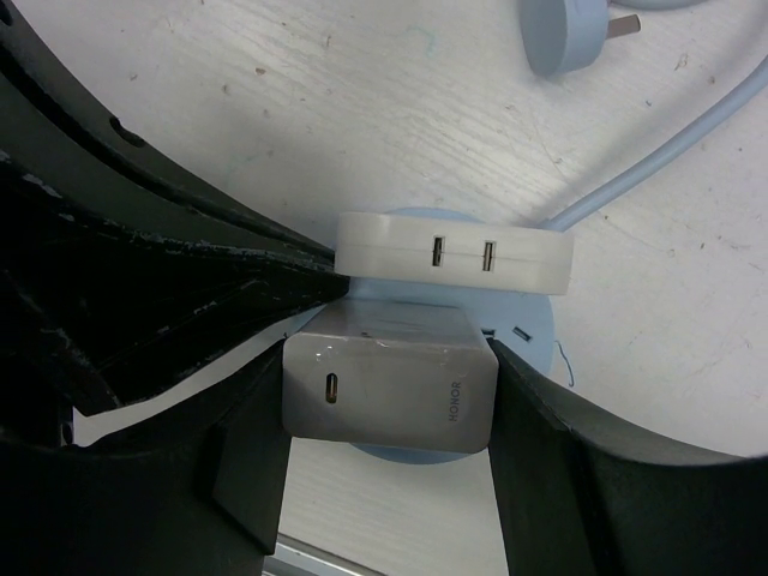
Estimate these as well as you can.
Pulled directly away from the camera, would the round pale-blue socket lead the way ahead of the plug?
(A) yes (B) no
A
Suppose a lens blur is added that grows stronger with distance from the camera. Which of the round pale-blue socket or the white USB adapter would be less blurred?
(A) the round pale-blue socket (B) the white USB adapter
B
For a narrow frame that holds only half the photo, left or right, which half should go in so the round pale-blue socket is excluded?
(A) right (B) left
B
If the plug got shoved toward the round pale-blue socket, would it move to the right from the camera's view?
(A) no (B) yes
B
